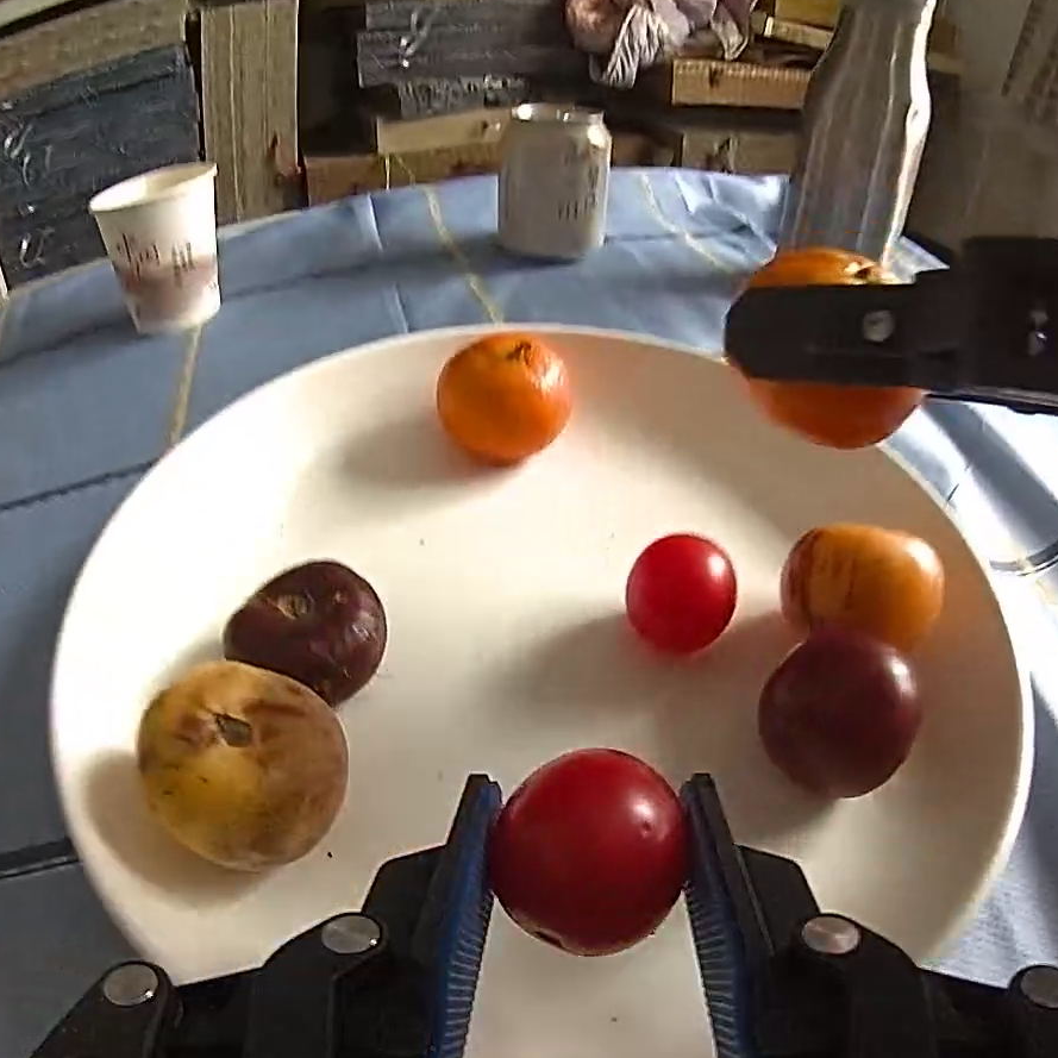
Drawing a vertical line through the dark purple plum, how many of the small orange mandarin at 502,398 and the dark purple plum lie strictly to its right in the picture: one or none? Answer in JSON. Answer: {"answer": "none"}
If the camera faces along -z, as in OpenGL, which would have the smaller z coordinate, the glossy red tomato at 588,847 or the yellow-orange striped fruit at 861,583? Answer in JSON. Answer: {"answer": "the yellow-orange striped fruit"}
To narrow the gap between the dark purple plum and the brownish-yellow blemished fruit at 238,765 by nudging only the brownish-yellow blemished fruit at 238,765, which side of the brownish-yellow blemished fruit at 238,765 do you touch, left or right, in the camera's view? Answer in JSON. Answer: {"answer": "left"}
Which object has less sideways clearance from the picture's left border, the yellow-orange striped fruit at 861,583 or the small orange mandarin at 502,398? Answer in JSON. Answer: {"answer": "the small orange mandarin"}
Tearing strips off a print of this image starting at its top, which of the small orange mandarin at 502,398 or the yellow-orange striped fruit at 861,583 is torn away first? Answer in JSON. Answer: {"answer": "the small orange mandarin"}
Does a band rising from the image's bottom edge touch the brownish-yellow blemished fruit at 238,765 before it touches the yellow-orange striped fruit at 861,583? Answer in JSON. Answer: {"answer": "yes"}
